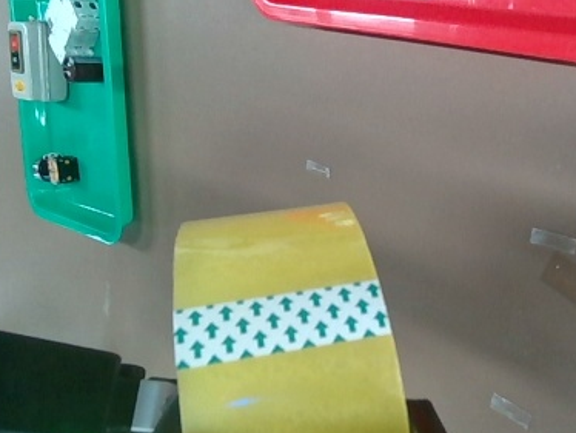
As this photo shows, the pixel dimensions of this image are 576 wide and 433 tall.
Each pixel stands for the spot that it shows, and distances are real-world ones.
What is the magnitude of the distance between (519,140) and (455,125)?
0.162ft

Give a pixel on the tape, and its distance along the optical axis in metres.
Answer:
[284, 409], 0.133 metres

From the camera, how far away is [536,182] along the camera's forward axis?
0.371m

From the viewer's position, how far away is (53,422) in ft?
0.774

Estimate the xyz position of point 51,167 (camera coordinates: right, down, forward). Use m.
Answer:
(-0.312, -0.066, 0.826)

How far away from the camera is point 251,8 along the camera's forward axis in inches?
21.24

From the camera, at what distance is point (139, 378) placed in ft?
0.838

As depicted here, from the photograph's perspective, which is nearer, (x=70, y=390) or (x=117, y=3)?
(x=70, y=390)

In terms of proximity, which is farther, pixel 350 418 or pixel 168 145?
pixel 168 145

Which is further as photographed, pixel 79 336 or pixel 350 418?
pixel 79 336

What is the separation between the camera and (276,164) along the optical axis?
0.551 metres

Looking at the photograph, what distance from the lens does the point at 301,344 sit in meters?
0.137

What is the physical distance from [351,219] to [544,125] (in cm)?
25.4

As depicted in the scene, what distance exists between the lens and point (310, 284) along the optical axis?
0.144 metres

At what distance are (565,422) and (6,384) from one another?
33.6 cm

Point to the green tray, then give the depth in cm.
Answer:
(108, 199), 78.8 cm

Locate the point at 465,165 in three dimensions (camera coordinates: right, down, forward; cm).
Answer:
(12.5, -3.6, 40.7)

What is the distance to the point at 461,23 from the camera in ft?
1.217

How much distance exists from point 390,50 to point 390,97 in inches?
1.38
